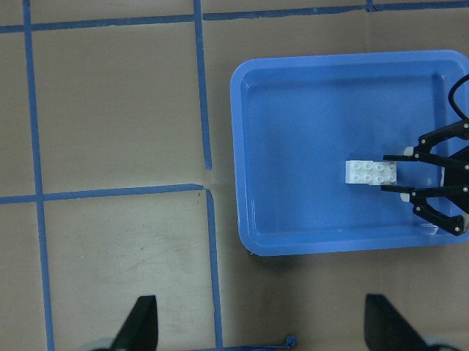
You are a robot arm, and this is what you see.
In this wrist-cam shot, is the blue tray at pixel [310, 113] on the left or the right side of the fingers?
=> The answer is right.
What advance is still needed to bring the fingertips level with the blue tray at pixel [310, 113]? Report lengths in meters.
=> About 0.346 m.
